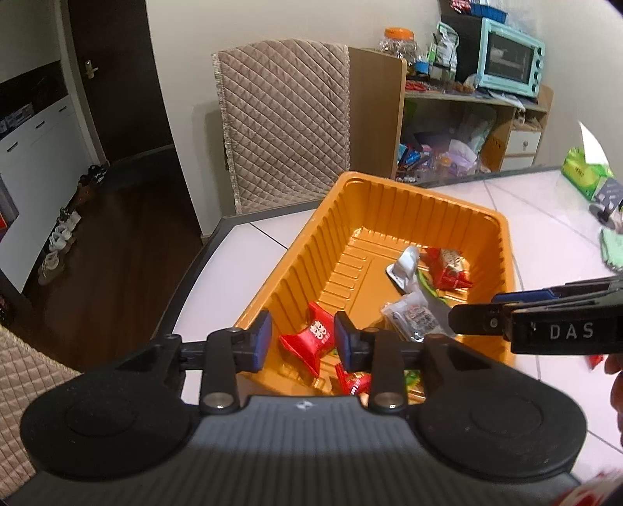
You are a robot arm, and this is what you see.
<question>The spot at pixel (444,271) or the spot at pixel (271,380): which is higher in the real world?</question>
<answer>The spot at pixel (271,380).</answer>
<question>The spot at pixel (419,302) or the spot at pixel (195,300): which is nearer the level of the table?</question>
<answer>The spot at pixel (195,300).</answer>
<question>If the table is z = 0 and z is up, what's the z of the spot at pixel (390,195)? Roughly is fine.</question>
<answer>56 millimeters.</answer>
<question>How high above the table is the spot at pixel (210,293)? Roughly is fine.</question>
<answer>0 millimeters.</answer>
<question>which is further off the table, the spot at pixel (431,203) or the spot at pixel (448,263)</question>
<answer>The spot at pixel (431,203).</answer>
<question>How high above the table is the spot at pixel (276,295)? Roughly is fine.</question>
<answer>61 millimeters.</answer>
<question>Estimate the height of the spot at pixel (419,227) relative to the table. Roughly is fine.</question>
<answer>26 millimeters.</answer>
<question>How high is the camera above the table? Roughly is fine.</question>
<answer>249 millimeters.</answer>
